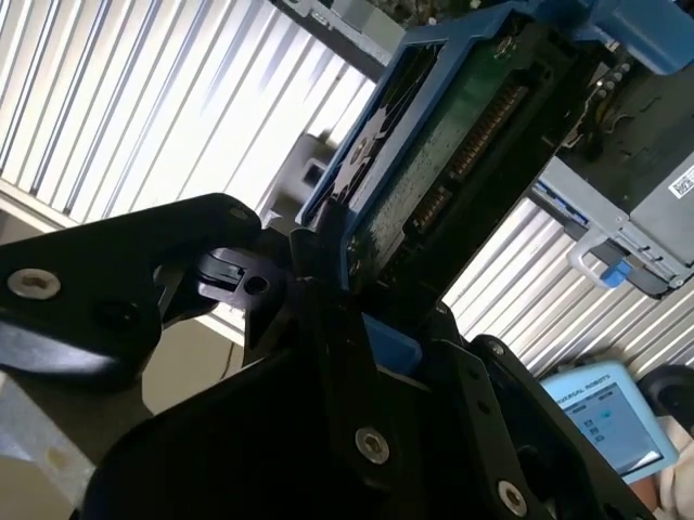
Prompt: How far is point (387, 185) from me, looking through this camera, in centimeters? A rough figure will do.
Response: Estimated at 13 centimeters.

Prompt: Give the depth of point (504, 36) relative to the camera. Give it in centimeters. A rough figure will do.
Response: I'd estimate 10 centimeters.

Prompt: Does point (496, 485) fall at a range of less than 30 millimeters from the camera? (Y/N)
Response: N.

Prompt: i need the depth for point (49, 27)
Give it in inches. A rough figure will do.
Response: Estimated at 16 inches.

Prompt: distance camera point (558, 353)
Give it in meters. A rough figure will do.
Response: 0.55 meters.

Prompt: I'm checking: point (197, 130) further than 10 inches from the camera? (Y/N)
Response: Y.

